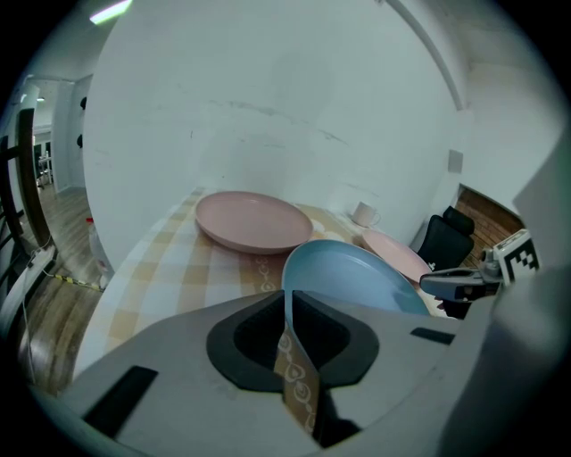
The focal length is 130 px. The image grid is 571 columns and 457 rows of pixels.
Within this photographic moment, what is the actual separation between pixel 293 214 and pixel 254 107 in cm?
35.4

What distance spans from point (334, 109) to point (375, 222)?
0.648 m

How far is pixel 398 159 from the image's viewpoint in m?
0.564

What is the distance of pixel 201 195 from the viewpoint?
1.146ft

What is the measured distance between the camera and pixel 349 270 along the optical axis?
0.708 ft

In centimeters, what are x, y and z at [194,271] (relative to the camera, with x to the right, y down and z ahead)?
(-12.1, 5.8, 14.7)

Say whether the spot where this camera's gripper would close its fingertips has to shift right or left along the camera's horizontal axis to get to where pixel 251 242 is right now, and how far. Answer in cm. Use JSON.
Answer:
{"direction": "left", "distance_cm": 7.5}

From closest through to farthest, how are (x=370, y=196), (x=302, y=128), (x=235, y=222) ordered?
1. (x=235, y=222)
2. (x=302, y=128)
3. (x=370, y=196)

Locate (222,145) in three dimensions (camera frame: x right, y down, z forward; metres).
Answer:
(-0.205, -0.252, 0.358)

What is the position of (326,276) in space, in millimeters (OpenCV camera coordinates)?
(58, 75, 193)

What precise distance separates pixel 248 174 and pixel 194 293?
1.295 ft

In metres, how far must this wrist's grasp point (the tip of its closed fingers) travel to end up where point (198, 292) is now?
0.114

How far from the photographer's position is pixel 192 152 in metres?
0.336

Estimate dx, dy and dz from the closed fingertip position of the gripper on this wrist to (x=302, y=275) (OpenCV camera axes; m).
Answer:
(0.011, 0.015, 0.071)

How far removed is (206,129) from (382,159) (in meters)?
0.740

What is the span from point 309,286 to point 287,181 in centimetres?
39.6

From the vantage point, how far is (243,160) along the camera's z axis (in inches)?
15.72

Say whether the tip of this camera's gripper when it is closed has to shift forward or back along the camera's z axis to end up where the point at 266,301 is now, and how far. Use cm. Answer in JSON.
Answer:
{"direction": "back", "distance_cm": 2.5}

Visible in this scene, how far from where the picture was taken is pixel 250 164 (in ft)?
1.357

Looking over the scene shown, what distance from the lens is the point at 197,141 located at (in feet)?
1.071

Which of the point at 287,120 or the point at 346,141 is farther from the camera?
the point at 346,141

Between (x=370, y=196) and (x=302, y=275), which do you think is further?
(x=370, y=196)

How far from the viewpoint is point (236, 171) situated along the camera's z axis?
0.412 m

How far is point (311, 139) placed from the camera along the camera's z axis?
1.390 ft

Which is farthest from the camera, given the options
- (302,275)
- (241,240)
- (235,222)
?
(235,222)

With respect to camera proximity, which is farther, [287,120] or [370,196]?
[370,196]

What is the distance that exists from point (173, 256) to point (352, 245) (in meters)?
0.295
